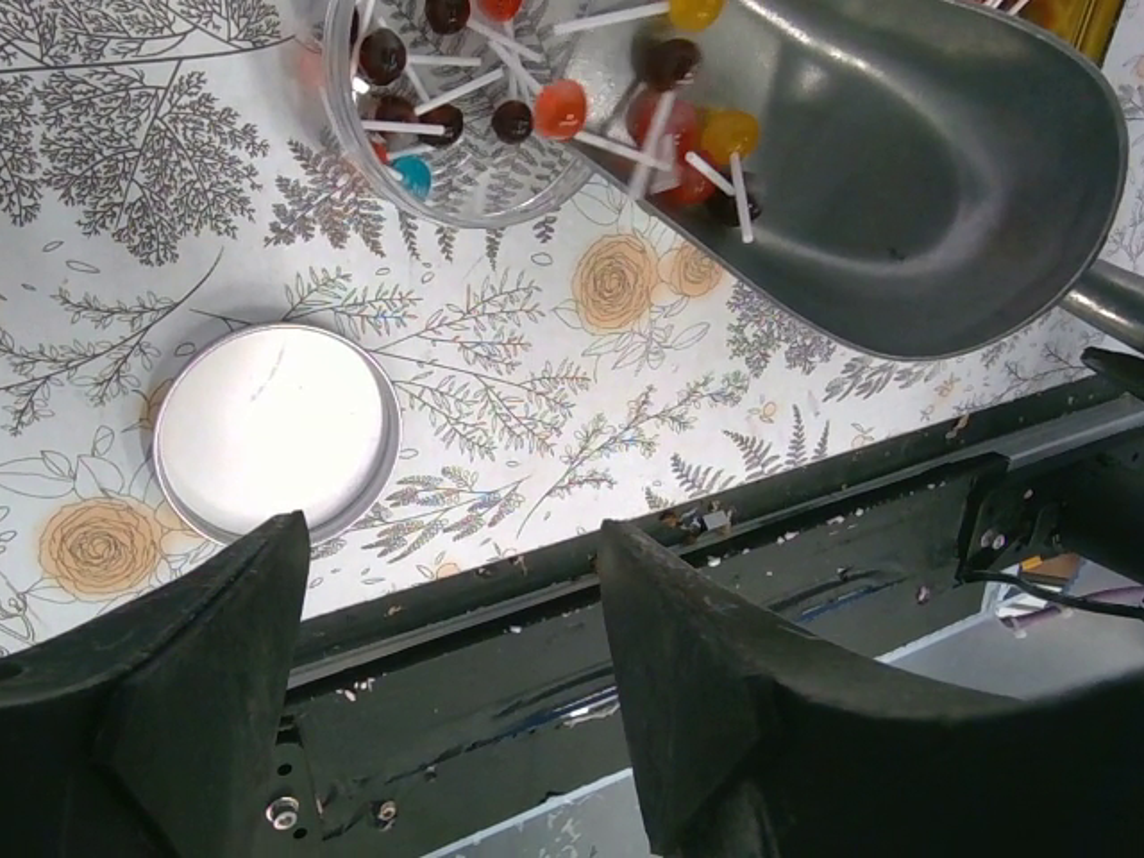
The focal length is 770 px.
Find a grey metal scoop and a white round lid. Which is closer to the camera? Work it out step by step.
Grey metal scoop: pixel (939, 159), depth ≈ 21.0 cm
White round lid: pixel (270, 442), depth ≈ 27.4 cm
Comparison: 21.0 < 27.4
Answer: grey metal scoop
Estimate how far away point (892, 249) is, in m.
0.22
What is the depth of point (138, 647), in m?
0.08
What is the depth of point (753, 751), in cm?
6.9
